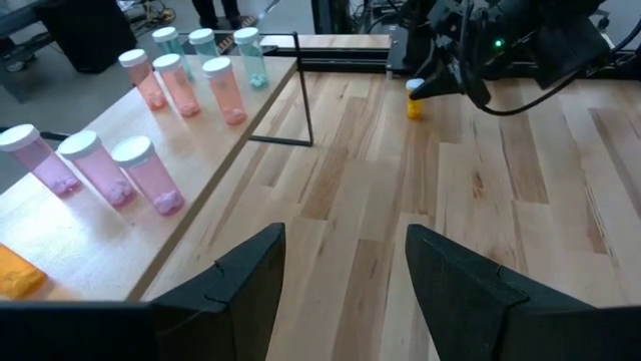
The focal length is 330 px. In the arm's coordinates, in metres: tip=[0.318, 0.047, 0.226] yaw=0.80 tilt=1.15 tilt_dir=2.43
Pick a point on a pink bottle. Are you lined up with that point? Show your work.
Pink bottle: at (23, 143)
Where the gripper would land if lowered vertically: below the picture
Offset right in the picture ≈ -0.242 m
Offset up in the picture ≈ 0.127 m
Picture right, in the arm's axes = (cos(yaw), sin(yaw)) = (cos(0.80), sin(0.80)) = (0.697, 0.717)
Picture up, in the arm's axes = (-sin(yaw), cos(yaw)) = (-0.717, 0.697)
Move = offset right * picture right + offset up * picture up = -0.242 * (0.697, 0.717) + 0.127 * (-0.717, 0.697) = (-0.260, -0.085) m
Goal = tip + move = (0.318, 0.047) + (-0.260, -0.085) = (0.058, -0.038) m
Distance to move = sqrt((-0.260)^2 + (-0.085)^2) = 0.274 m
Lined up (within 0.02 m)? 0.274 >= 0.02, so no
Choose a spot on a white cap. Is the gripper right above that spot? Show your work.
White cap: at (132, 151)
Where the gripper would land if lowered vertically: below the picture
Offset right in the picture ≈ -0.140 m
Offset up in the picture ≈ 0.100 m
Picture right, in the arm's axes = (cos(yaw), sin(yaw)) = (cos(0.80), sin(0.80)) = (0.697, 0.717)
Picture up, in the arm's axes = (-sin(yaw), cos(yaw)) = (-0.717, 0.697)
Move = offset right * picture right + offset up * picture up = -0.140 * (0.697, 0.717) + 0.100 * (-0.717, 0.697) = (-0.169, -0.031) m
Goal = tip + move = (0.318, 0.047) + (-0.169, -0.031) = (0.149, 0.016) m
Distance to move = sqrt((-0.169)^2 + (-0.031)^2) = 0.172 m
Lined up (within 0.02 m)? 0.172 >= 0.02, so no
